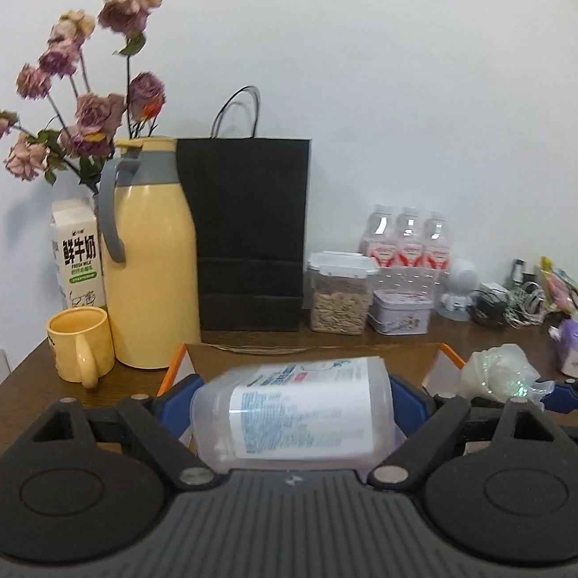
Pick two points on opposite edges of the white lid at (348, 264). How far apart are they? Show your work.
Real size ≈ 11.9 cm
Edges: (308, 261), (378, 267)
Size in pixels = √((378 - 308)² + (267 - 261)²) = 70 px
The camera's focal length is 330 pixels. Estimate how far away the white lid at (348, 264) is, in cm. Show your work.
Distance = focal length × real size / size in pixels = 330 × 11.9 / 70 = 56.1 cm
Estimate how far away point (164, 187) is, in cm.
38.7
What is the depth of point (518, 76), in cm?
54.6
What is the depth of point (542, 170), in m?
0.63
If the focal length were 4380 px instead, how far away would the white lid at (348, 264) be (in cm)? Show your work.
Distance = focal length × real size / size in pixels = 4380 × 11.9 / 70 = 744.6 cm
